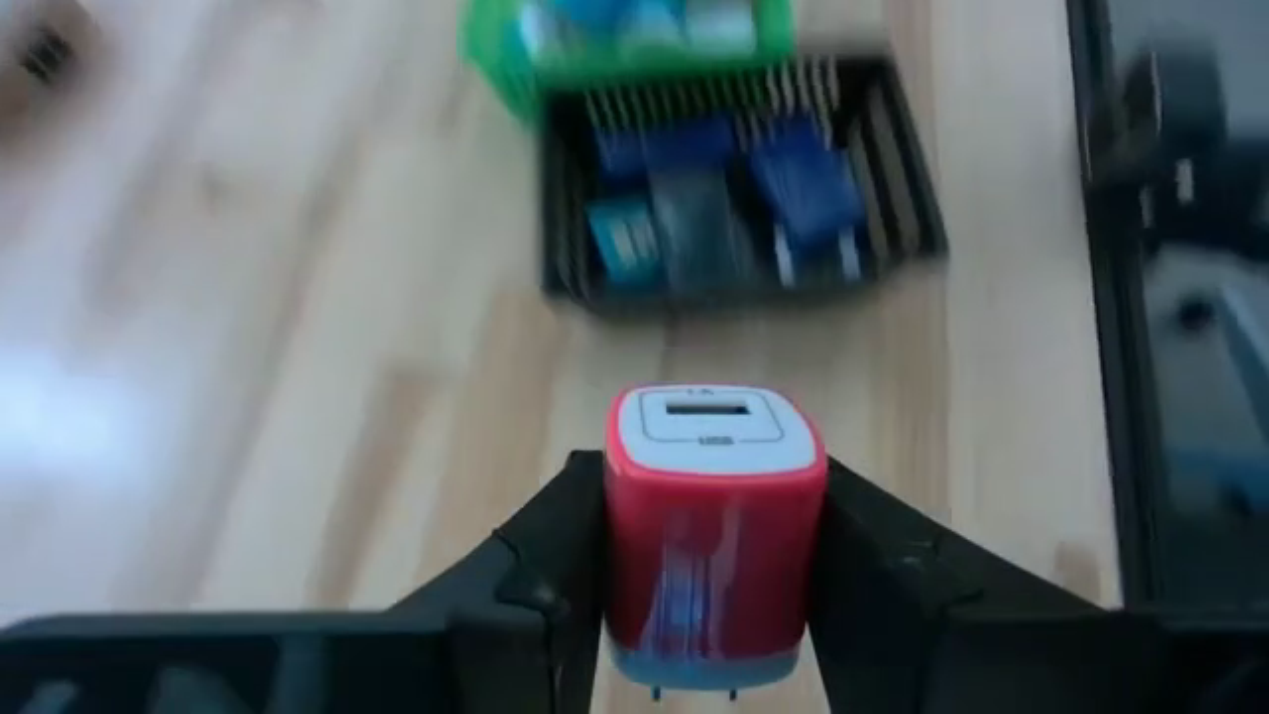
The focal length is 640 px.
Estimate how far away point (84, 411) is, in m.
0.300
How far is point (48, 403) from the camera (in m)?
0.303
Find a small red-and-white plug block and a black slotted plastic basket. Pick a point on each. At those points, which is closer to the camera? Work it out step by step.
Small red-and-white plug block: at (708, 520), depth ≈ 7.7 cm
Black slotted plastic basket: at (903, 169), depth ≈ 25.6 cm
Comparison: 7.7 < 25.6
Closer to the camera: small red-and-white plug block
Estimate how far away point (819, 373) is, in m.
0.278
